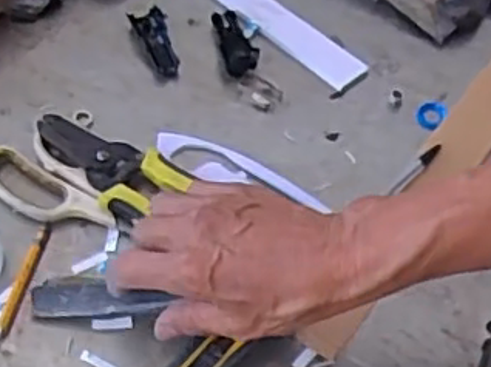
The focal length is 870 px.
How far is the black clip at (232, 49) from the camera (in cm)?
66.0
